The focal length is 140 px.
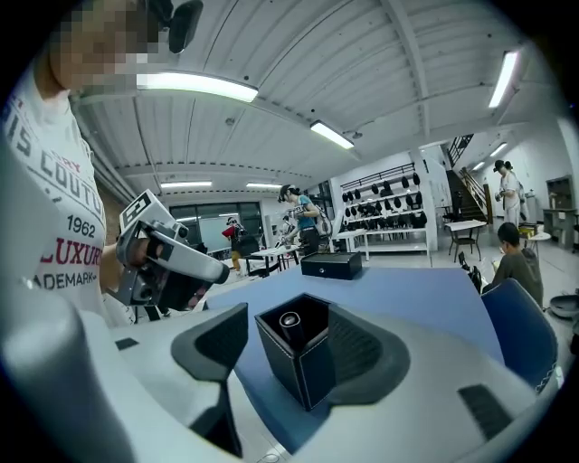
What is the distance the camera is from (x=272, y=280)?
0.62 meters

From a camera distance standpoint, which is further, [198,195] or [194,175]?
[198,195]

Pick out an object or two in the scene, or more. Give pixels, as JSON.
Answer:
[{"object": "pen holder", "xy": [303, 372]}, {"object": "dark pen", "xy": [289, 319]}]

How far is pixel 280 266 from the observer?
7.458 feet

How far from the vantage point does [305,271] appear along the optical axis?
61.9 cm

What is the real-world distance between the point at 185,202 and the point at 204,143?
2439 millimetres

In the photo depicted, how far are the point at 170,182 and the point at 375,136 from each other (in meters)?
4.63

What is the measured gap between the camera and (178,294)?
0.14m

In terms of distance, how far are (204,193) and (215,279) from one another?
473.4 centimetres

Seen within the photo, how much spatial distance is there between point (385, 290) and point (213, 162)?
344.1 cm

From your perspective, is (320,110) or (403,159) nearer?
(320,110)

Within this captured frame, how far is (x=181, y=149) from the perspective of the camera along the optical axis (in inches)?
73.01

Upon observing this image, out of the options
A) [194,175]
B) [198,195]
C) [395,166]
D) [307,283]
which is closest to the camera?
[307,283]

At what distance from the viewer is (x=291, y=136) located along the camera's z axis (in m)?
2.30

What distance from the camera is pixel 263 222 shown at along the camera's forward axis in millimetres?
4658

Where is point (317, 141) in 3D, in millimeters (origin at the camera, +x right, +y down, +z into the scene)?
(580, -1964, 2567)

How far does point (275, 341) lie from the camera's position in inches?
4.37

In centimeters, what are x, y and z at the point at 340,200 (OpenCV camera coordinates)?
(167.4, -109.3, 428.7)
